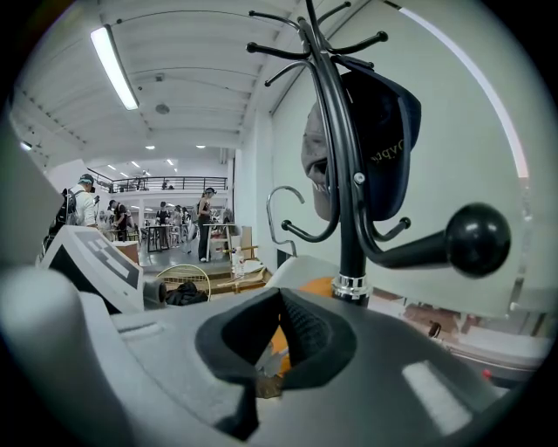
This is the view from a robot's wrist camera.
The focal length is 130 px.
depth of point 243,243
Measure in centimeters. Depth: 225.2 cm.
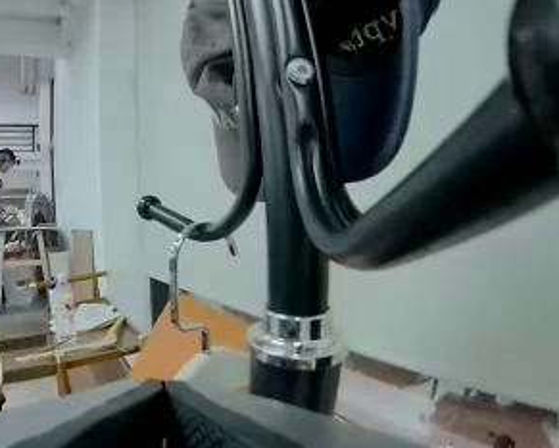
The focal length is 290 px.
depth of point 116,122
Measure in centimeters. Depth: 131.6 cm.
